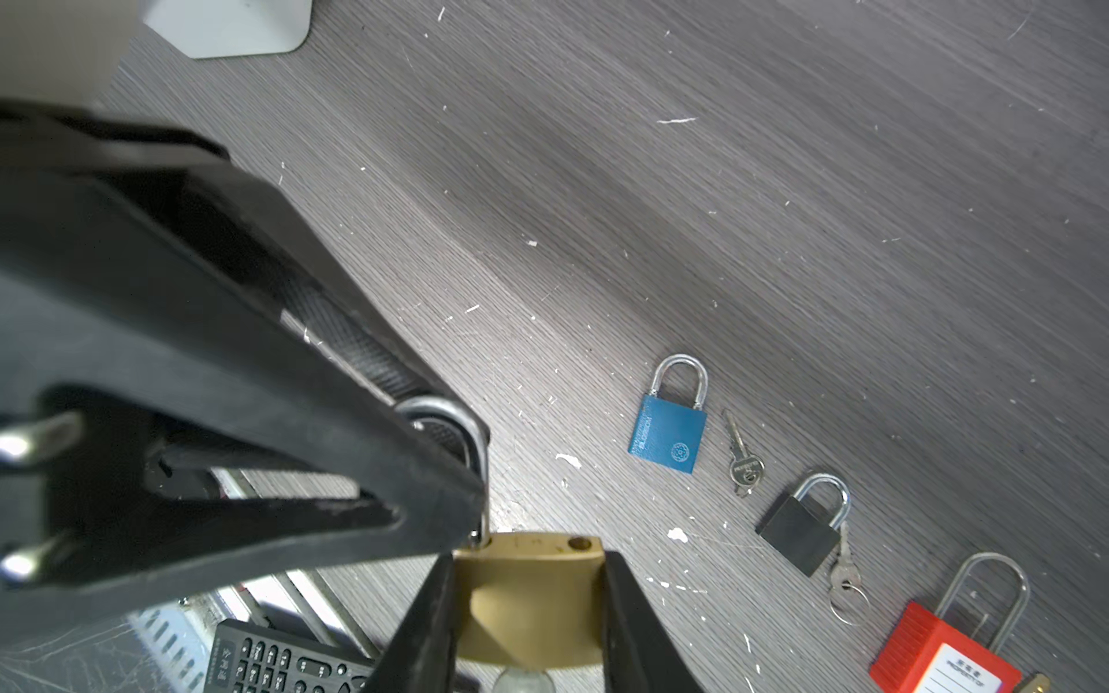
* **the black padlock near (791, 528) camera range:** 21.2 centimeters
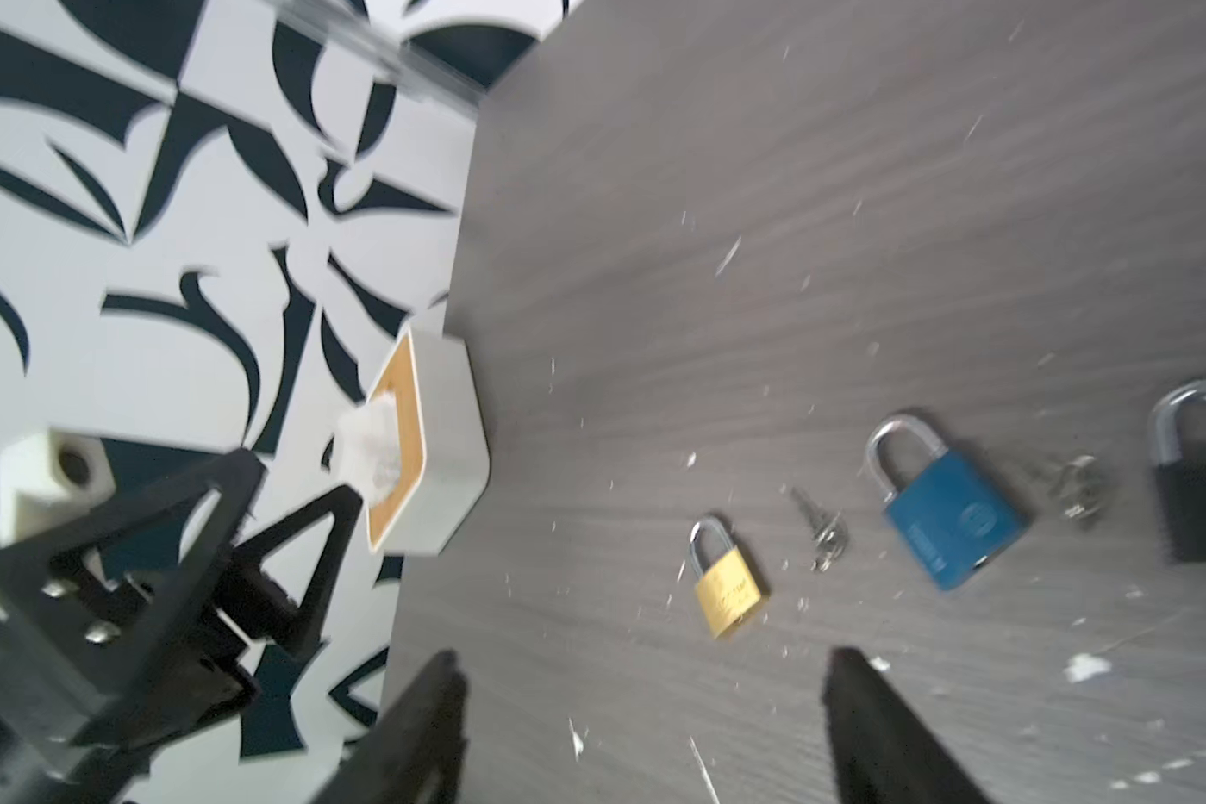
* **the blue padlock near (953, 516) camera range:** 22.1 centimeters
